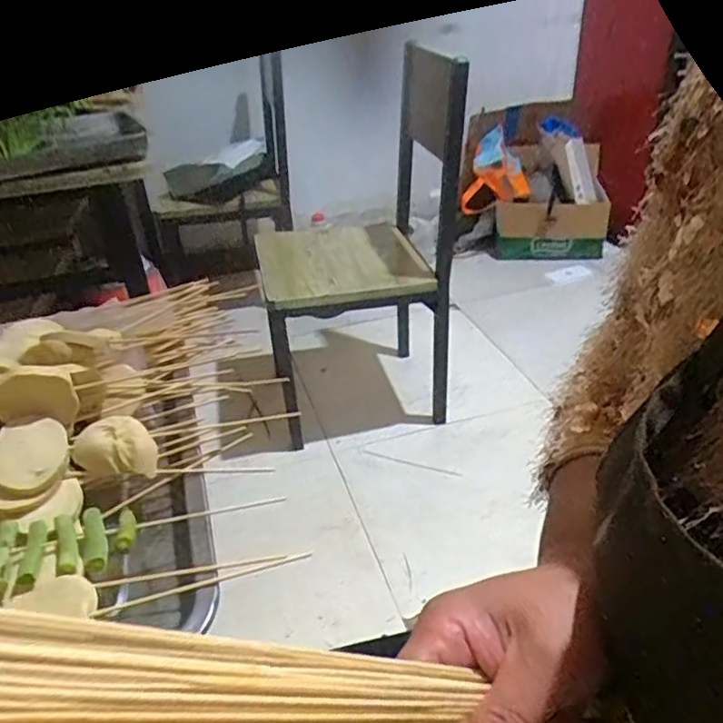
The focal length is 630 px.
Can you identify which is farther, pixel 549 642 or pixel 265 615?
pixel 265 615

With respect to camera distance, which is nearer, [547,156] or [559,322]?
[559,322]

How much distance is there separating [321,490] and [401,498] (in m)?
0.192

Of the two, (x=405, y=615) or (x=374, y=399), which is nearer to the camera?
(x=405, y=615)

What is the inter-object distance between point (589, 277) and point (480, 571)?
138.7 cm

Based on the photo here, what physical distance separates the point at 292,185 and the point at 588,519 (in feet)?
5.990

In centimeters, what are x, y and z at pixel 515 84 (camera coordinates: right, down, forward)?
(36.8, -66.3, 150.1)

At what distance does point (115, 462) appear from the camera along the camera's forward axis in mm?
369

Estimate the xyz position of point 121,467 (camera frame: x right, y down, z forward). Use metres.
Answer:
(-0.142, 0.062, 0.370)

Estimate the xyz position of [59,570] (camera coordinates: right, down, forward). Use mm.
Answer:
(-154, 107, 319)

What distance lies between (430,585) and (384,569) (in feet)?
0.356

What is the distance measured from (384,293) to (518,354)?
0.645 meters

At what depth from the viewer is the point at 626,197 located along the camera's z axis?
8.038ft

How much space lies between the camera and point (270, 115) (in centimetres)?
184.3

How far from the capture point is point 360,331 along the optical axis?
205.1cm

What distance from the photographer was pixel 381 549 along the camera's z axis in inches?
50.69

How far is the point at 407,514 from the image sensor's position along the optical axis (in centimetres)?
135.8

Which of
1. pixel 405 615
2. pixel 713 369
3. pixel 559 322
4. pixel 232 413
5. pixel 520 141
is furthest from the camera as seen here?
pixel 520 141

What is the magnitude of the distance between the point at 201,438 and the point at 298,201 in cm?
85.9

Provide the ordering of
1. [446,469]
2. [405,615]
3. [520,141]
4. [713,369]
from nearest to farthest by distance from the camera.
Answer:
[713,369] → [405,615] → [446,469] → [520,141]

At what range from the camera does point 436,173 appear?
7.532ft

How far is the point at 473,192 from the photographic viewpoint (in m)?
2.144

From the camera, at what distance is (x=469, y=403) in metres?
1.621
